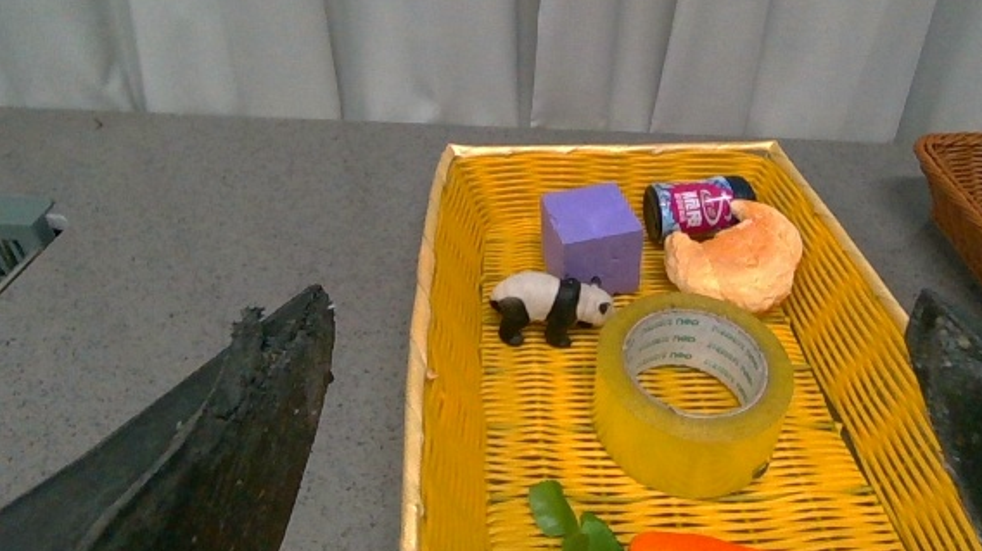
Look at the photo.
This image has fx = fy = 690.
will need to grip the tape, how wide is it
around 9.9 cm
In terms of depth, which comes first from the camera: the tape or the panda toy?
the tape
